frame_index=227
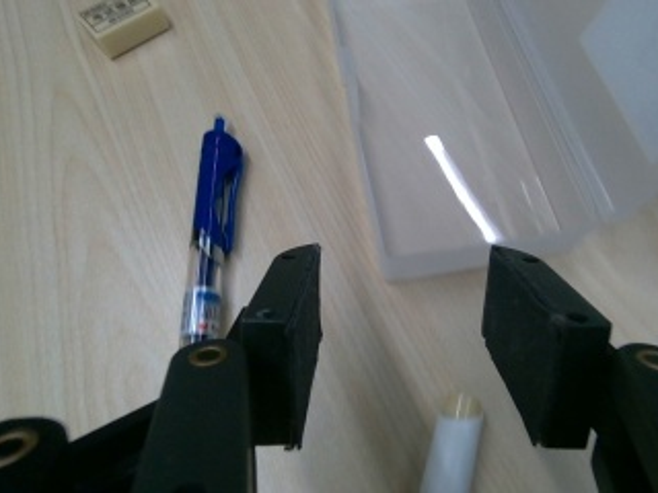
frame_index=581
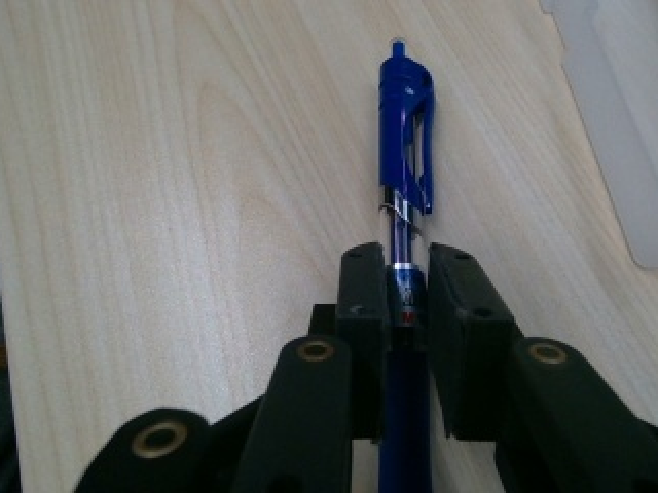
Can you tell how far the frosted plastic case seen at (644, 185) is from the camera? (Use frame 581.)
Its depth is about 121 mm.
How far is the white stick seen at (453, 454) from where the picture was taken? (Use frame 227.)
It's roughly 119 mm from the lens.
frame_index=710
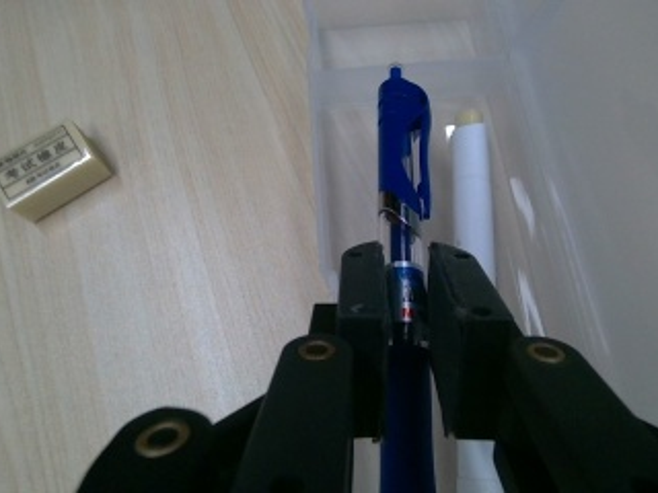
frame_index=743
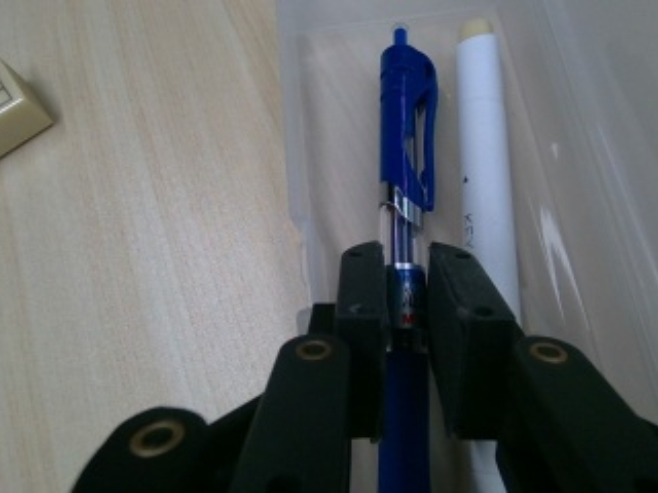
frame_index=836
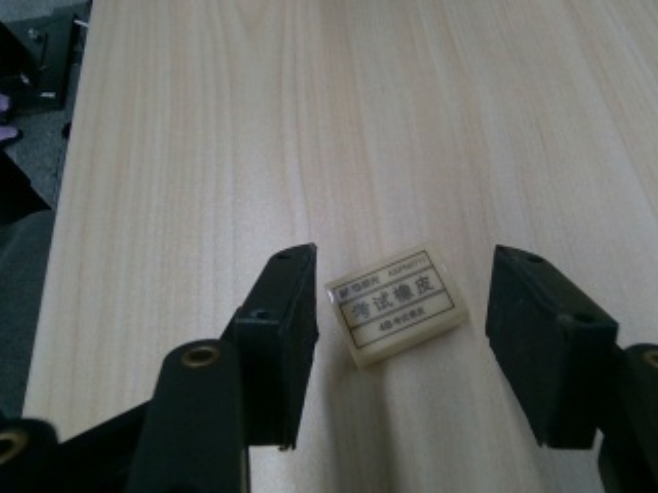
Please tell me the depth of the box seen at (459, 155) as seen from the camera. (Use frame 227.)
It's 176 mm away.
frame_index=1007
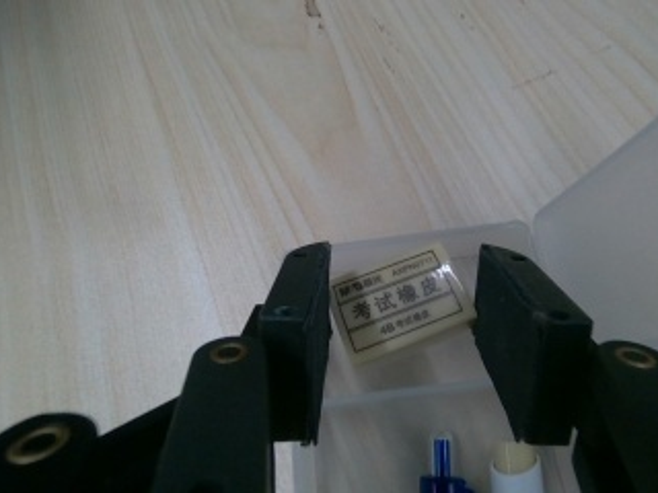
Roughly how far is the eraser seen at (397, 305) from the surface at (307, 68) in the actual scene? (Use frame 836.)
Best guess: 101 mm.
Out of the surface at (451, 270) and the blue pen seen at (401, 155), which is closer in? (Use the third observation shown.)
Going with the surface at (451, 270).
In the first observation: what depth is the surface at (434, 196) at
Close to 168 mm.
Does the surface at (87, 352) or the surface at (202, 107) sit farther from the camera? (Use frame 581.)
Probably the surface at (202, 107).
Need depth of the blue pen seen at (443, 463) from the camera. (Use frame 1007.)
113 mm, roughly.
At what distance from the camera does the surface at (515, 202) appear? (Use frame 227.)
The camera is 164 mm from the surface at (515, 202).
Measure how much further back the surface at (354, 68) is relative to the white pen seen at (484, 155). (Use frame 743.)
About 29 mm further away.
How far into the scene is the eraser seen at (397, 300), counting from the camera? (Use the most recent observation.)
89 mm from the camera.
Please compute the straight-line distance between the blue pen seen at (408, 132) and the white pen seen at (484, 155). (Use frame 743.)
Looks like 23 mm.
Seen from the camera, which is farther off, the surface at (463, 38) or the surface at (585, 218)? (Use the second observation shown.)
The surface at (463, 38) is deeper.
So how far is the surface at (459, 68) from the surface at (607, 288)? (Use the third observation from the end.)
That's roughly 71 mm.
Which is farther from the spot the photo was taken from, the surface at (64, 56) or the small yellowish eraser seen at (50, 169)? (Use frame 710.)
The surface at (64, 56) is further away.
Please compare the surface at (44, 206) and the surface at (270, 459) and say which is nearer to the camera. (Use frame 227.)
Pretty sure it's the surface at (270, 459).
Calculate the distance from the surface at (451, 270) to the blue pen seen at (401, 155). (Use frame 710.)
roughly 38 mm
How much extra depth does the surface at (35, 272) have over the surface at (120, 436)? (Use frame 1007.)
Roughly 94 mm farther from the camera.
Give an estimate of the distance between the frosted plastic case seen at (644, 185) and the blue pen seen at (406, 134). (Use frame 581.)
Around 73 mm, point to point.
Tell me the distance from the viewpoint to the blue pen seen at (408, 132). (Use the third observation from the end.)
About 103 mm from the camera.
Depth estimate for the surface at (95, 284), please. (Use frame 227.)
163 mm, roughly.
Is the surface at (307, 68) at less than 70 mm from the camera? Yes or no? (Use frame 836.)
no
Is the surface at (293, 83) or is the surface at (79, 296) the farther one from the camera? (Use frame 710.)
Farther: the surface at (293, 83)
